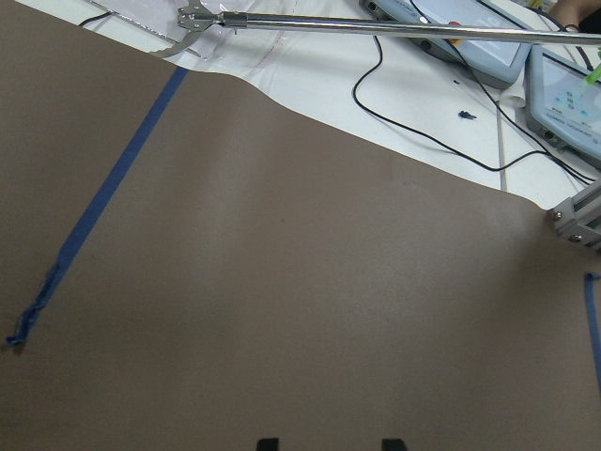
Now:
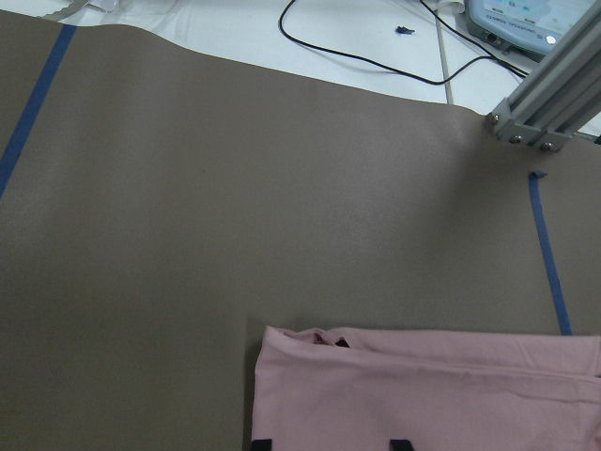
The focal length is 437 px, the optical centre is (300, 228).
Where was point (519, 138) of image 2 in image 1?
[579, 238]
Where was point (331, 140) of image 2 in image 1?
[401, 210]
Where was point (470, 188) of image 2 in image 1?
[527, 278]
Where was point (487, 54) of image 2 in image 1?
[543, 149]
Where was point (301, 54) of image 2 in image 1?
[369, 122]
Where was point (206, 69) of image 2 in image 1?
[295, 125]
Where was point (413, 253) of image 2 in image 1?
[469, 333]
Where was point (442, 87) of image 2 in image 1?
[497, 174]
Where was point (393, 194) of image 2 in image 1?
[455, 272]
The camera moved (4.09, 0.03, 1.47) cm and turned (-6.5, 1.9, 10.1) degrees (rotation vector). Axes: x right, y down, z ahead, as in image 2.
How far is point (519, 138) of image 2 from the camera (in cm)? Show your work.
In image 1: (579, 238)
Lens distortion: small
With the camera's turn undone = (579, 238) rotated by (6.5, -1.9, -10.1) degrees = (555, 141)
Disparity in x = 555 - 519 = 36 px
Pixels from centre = 555 - 300 = 255 px
Depth = (focal length * move right - pixels from centre * move ahead) / disparity = (437 * 4.09 - 255 * 1.47) / 36 = (1787.33 - 374.85) / 36 = 1412.48 / 36 = 39.2 cm
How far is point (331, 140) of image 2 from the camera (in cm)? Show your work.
In image 1: (401, 210)
Lens distortion: small
With the camera's turn undone = (401, 210) rotated by (6.5, -1.9, -10.1) degrees = (378, 144)
Disparity in x = 378 - 331 = 47 px
Pixels from centre = 378 - 300 = 78 px
Depth = (focal length * move right - pixels from centre * move ahead) / disparity = (437 * 4.09 - 78 * 1.47) / 47 = (1787.33 - 114.66) / 47 = 1672.67 / 47 = 35.6 cm
